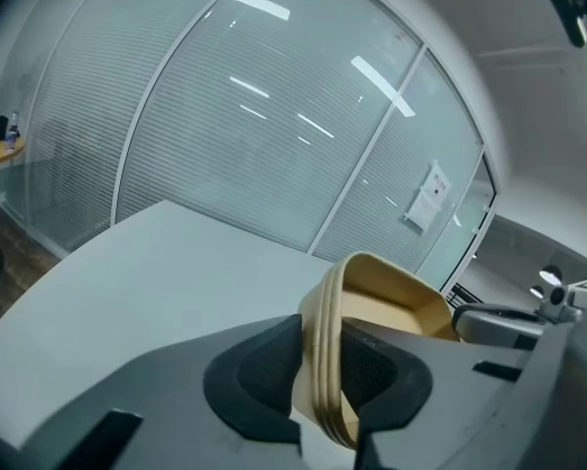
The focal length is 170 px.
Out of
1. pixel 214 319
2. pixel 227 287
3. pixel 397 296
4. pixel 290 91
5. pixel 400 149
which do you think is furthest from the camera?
pixel 400 149

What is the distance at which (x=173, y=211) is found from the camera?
2.133 feet

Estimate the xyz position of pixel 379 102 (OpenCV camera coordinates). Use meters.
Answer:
(0.443, -0.711, 0.695)

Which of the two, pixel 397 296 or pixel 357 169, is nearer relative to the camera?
pixel 397 296

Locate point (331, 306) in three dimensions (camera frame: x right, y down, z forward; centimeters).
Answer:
(2.2, 4.3, 9.5)

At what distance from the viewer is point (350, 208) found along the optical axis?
912 mm

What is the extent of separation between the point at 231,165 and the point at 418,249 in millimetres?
1444

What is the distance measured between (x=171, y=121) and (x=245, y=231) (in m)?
0.611

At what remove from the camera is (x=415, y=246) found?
45.57 inches

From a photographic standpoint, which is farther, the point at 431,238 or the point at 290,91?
the point at 431,238

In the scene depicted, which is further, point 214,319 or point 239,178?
point 239,178

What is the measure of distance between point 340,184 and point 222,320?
79.0 centimetres

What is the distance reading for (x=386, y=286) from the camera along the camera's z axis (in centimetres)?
14.2

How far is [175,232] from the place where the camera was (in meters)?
0.538

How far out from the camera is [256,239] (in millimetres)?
814

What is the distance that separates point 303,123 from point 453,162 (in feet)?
3.938

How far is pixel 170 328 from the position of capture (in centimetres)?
26.6

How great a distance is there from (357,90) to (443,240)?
1437mm

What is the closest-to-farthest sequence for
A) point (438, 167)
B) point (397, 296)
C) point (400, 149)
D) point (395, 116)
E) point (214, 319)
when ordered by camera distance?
point (397, 296)
point (214, 319)
point (395, 116)
point (400, 149)
point (438, 167)

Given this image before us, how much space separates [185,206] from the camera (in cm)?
73.8

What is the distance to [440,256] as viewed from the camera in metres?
1.300

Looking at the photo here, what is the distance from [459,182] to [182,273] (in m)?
1.846

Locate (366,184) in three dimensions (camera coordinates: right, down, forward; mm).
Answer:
(405, -286, 874)
